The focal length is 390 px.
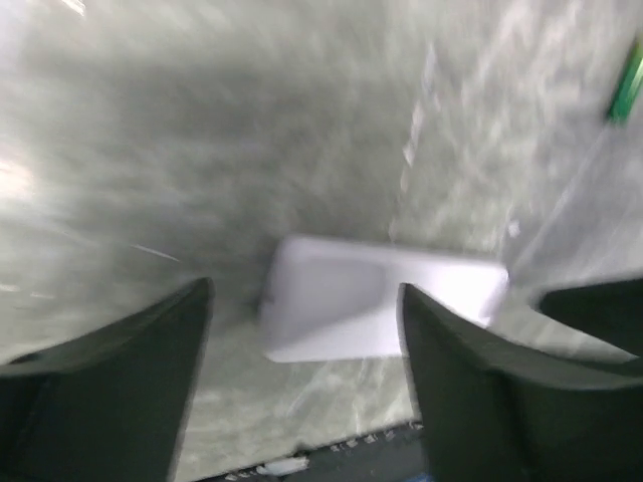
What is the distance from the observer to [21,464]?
0.06m

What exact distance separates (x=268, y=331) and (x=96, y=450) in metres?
0.09

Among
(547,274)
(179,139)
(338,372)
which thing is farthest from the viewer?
(547,274)

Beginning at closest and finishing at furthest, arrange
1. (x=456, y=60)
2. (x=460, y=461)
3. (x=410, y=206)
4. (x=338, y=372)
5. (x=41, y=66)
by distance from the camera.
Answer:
(x=460, y=461) → (x=41, y=66) → (x=456, y=60) → (x=410, y=206) → (x=338, y=372)

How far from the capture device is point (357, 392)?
0.22 m

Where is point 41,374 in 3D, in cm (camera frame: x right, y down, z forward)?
(-4.4, 2.1, 6.1)

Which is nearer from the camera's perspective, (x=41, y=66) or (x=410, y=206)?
(x=41, y=66)

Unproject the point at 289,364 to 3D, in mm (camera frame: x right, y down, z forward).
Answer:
(-15, 59, 192)

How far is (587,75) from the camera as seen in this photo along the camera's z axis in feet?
0.65

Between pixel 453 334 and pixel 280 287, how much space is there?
78mm

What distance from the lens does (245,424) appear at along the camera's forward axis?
0.20 meters

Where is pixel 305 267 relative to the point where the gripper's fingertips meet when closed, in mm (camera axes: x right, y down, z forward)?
(0, -8, 5)

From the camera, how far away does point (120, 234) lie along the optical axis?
0.442ft

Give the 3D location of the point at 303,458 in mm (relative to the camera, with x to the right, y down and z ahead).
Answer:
(-9, 123, 223)

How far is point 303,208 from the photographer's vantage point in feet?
0.53

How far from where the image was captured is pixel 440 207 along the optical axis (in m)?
0.19

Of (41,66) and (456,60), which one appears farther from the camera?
(456,60)

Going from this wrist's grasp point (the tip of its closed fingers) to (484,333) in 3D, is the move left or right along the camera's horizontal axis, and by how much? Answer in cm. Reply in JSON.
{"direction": "right", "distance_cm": 4.6}

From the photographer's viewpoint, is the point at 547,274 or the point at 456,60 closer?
the point at 456,60

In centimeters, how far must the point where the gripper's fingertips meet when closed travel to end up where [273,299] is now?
1.7

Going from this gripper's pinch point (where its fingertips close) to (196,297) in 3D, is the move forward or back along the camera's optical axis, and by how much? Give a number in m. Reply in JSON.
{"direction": "back", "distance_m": 0.018}

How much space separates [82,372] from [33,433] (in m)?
0.01

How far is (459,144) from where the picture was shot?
18.1 centimetres

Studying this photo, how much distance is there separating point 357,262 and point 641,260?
27.3cm

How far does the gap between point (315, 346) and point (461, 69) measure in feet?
0.44

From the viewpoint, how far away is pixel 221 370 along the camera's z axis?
0.18 meters

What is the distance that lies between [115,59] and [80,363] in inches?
3.49
